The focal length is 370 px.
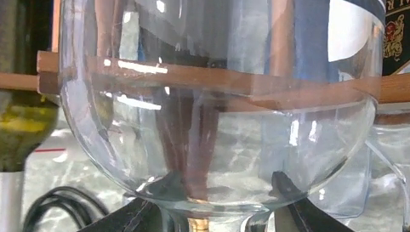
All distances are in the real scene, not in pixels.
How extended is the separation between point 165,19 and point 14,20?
0.806 ft

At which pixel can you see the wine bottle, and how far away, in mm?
[213,102], 86 mm

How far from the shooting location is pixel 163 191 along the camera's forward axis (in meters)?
0.097

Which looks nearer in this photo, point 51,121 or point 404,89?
point 404,89

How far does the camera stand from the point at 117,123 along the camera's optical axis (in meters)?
0.094

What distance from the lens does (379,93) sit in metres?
0.106

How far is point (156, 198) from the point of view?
0.100 m

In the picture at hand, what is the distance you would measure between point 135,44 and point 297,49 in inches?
1.50

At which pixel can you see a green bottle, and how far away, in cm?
(0, 102), 28.3 cm

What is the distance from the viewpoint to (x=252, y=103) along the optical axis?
8.6 cm

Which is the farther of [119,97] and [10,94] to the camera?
[10,94]

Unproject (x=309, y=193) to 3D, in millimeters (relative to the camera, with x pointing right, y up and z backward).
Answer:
(30, -22, -103)

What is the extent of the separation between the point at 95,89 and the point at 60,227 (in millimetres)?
451

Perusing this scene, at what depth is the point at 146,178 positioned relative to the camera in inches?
3.81

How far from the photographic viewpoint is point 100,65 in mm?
93

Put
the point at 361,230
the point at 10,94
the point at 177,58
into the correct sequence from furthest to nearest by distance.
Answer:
the point at 361,230 → the point at 10,94 → the point at 177,58

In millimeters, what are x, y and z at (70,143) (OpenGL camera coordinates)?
(-147, -31, -421)

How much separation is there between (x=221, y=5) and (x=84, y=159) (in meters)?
0.402

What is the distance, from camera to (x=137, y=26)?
8.7 centimetres
